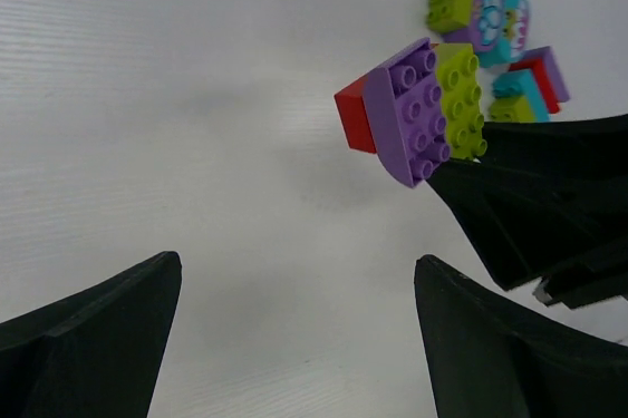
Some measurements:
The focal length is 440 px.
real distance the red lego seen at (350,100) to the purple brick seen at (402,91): 2.5cm
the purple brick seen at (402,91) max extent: 6.1cm
